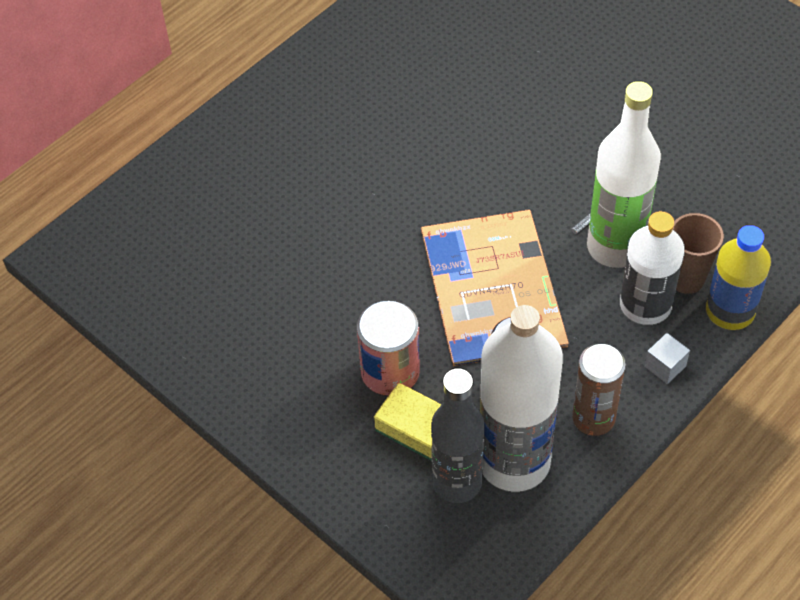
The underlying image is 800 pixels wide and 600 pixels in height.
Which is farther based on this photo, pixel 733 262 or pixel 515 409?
pixel 733 262

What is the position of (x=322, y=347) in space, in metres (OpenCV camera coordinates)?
(-0.099, 0.061, 1.923)

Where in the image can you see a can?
(388, 346)

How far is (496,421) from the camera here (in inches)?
66.08

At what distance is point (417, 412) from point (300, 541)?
29.17 inches

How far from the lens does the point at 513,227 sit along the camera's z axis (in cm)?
201.1

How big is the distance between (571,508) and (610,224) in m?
0.372

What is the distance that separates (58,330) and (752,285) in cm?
139.0

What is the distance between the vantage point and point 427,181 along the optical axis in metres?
2.072

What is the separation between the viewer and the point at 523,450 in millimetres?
1715

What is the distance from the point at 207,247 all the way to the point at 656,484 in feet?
3.093

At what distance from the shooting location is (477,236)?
2004mm

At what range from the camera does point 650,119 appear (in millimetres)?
2124

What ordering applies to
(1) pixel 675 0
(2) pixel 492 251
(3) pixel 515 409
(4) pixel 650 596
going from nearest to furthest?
(3) pixel 515 409 < (2) pixel 492 251 < (1) pixel 675 0 < (4) pixel 650 596

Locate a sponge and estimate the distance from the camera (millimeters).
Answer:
(407, 419), 1819 millimeters

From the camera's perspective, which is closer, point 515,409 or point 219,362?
point 515,409

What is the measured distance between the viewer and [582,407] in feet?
5.884

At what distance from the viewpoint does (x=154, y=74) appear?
3.094 m

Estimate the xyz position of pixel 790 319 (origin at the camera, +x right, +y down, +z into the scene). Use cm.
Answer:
(70.6, 3.5, 271.2)
